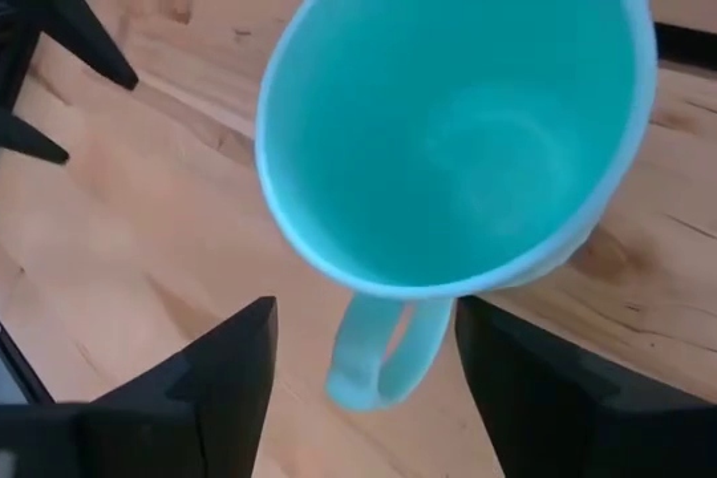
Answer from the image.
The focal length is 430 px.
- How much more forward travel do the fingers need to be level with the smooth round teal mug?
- 6.5 cm
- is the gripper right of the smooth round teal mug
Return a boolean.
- false
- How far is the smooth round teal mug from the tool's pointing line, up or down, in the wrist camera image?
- up: 4.5 cm
